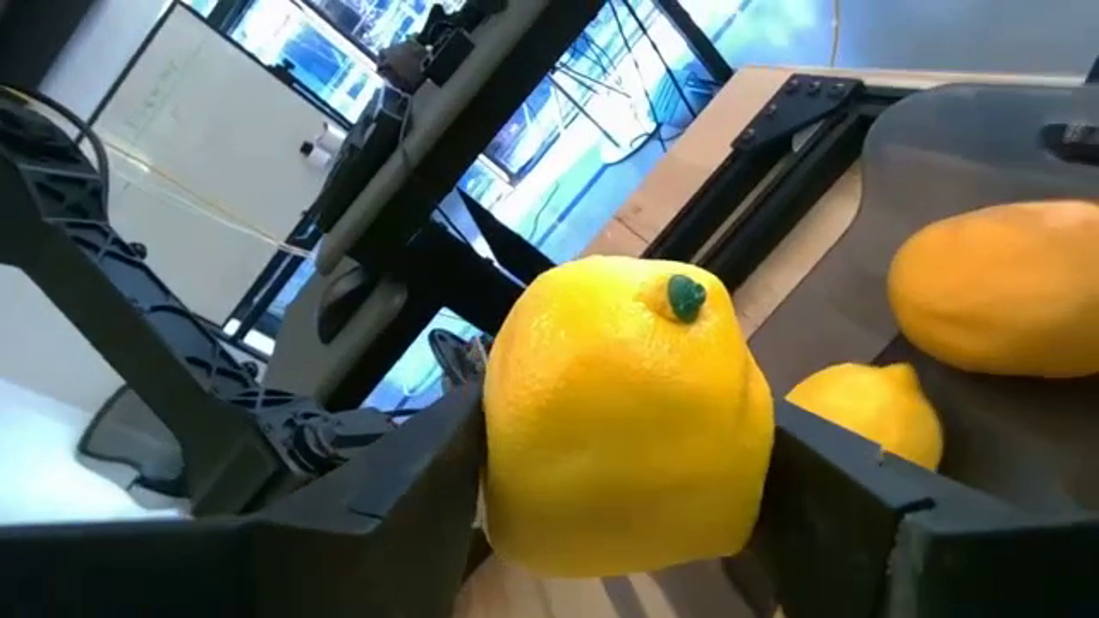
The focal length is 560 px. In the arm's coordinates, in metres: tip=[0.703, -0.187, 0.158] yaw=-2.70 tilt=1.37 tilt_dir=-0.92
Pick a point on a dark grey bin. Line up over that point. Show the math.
Dark grey bin: pixel (979, 155)
Going straight down, the gripper lands at: (615, 406)
Offset right in the picture ≈ 0.103 m
Offset up in the picture ≈ 0.116 m
Picture right, in the arm's axes = (cos(yaw), sin(yaw)) = (cos(-2.70), sin(-2.70)) = (-0.904, -0.427)
Picture up, in the arm's axes = (-sin(yaw), cos(yaw)) = (0.427, -0.904)
Move = offset right · picture right + offset up · picture up = 0.103 · (-0.904, -0.427) + 0.116 · (0.427, -0.904) = (-0.044, -0.149) m
New position = tip + move = (0.703, -0.187) + (-0.044, -0.149) = (0.659, -0.336) m
Length of the move = √((-0.044)² + (-0.149)²) = 0.155 m
Lined up to begin with (within 0.02 m)? 0.155 ≥ 0.02, so no
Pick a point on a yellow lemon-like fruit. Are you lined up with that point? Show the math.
Yellow lemon-like fruit: pixel (620, 412)
Going straight down, the gripper lands at: (615, 406)
Offset right in the picture ≈ 0.013 m
Offset up in the picture ≈ -0.022 m
Picture right, in the arm's axes = (cos(yaw), sin(yaw)) = (cos(-2.70), sin(-2.70)) = (-0.904, -0.427)
Picture up, in the arm's axes = (-sin(yaw), cos(yaw)) = (0.427, -0.904)
Move = offset right · picture right + offset up · picture up = 0.013 · (-0.904, -0.427) + (-0.022) · (0.427, -0.904) = (-0.021, 0.014) m
New position = tip + move = (0.703, -0.187) + (-0.021, 0.014) = (0.682, -0.173) m
Length of the move = √((-0.021)² + 0.014²) = 0.025 m
Lined up (within 0.02 m)? 0.025 ≥ 0.02, so no
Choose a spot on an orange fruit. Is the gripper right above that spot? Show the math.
Orange fruit: pixel (1007, 282)
Going straight down, the gripper lands at: (615, 406)
Offset right in the picture ≈ 0.078 m
Offset up in the picture ≈ 0.060 m
Picture right, in the arm's axes = (cos(yaw), sin(yaw)) = (cos(-2.70), sin(-2.70)) = (-0.904, -0.427)
Picture up, in the arm's axes = (-sin(yaw), cos(yaw)) = (0.427, -0.904)
Move = offset right · picture right + offset up · picture up = 0.078 · (-0.904, -0.427) + 0.060 · (0.427, -0.904) = (-0.045, -0.088) m
New position = tip + move = (0.703, -0.187) + (-0.045, -0.088) = (0.658, -0.275) m
Length of the move = √((-0.045)² + (-0.088)²) = 0.099 m
Lined up (within 0.02 m)? 0.099 ≥ 0.02, so no
